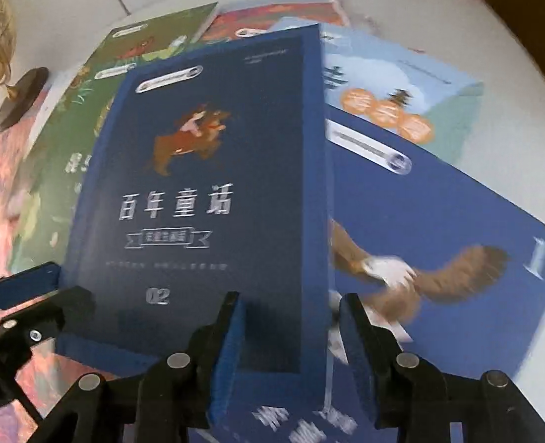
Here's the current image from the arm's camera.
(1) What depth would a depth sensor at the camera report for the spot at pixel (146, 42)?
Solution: Approximately 26.2 cm.
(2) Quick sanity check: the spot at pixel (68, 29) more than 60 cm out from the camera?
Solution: No.
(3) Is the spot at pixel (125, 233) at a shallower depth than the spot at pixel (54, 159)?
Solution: Yes.
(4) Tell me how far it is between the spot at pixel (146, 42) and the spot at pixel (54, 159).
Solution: Approximately 15.2 cm.
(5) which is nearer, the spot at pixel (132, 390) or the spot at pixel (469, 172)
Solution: The spot at pixel (132, 390).
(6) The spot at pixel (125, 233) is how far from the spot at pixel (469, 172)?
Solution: Approximately 20.4 cm.
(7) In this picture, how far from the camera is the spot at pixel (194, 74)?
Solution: Approximately 19.1 cm.
